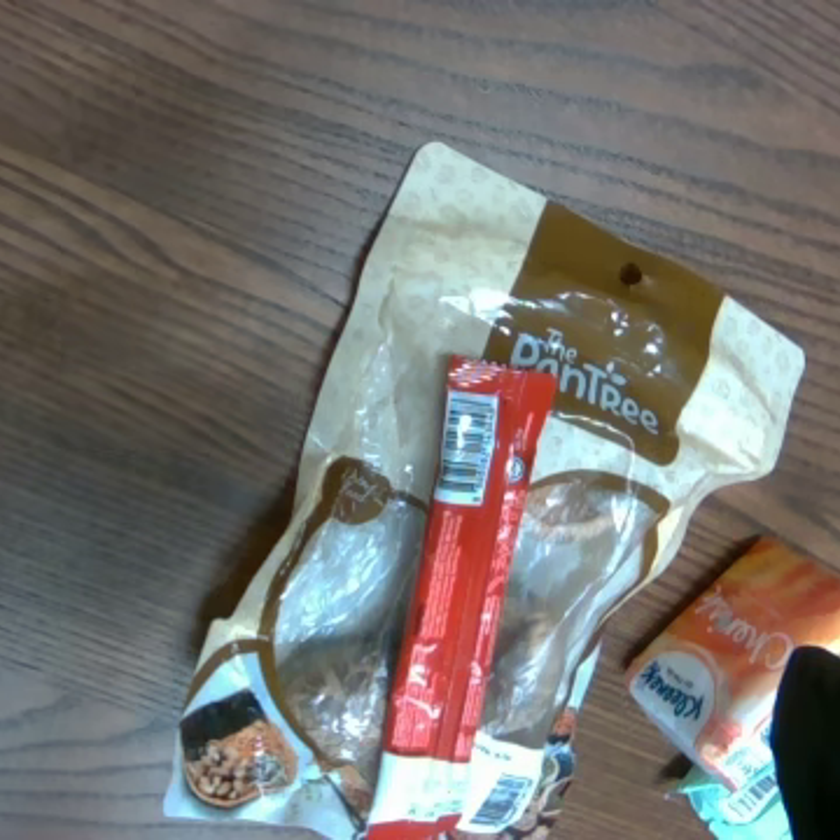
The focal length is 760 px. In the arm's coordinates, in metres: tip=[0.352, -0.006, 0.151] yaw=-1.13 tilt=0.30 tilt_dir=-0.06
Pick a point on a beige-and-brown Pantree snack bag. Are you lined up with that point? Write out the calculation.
Beige-and-brown Pantree snack bag: at (502, 281)
Going straight down, the gripper lands at: (289, 431)
Gap right in the picture ≈ 0.064 m
Gap up in the picture ≈ 0.049 m
Picture right, in the arm's axes = (cos(yaw), sin(yaw)) = (cos(-1.13), sin(-1.13)) = (0.427, -0.904)
Picture up, in the arm's axes = (-sin(yaw), cos(yaw)) = (0.904, 0.427)
Move = gap right * picture right + gap up * picture up = 0.064 * (0.427, -0.904) + 0.049 * (0.904, 0.427) = (0.072, -0.037) m
Target = tip + move = (0.352, -0.006) + (0.072, -0.037) = (0.424, -0.043) m
Distance to move = sqrt(0.072^2 + (-0.037)^2) = 0.081 m
Lined up (within 0.02 m)? 0.081 >= 0.02, so no
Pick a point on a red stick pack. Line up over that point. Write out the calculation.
Red stick pack: at (495, 395)
Going straight down, the gripper lands at: (289, 431)
Gap right in the picture ≈ 0.059 m
Gap up in the picture ≈ 0.017 m
Picture right, in the arm's axes = (cos(yaw), sin(yaw)) = (cos(-1.13), sin(-1.13)) = (0.427, -0.904)
Picture up, in the arm's axes = (-sin(yaw), cos(yaw)) = (0.904, 0.427)
Move = gap right * picture right + gap up * picture up = 0.059 * (0.427, -0.904) + 0.017 * (0.904, 0.427) = (0.041, -0.046) m
Target = tip + move = (0.352, -0.006) + (0.041, -0.046) = (0.393, -0.052) m
Distance to move = sqrt(0.041^2 + (-0.046)^2) = 0.062 m
Lined up before moving (within 0.02 m)? 0.062 >= 0.02, so no
